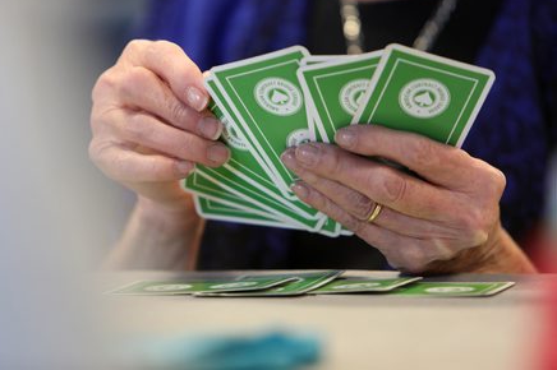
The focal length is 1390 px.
How long is the green playing card at (x=202, y=285) physically, in meters? Number only.
Answer:
0.087
At what distance from the camera does the green playing card at (x=202, y=285) appear, in meters? Number only.
Answer:
0.665
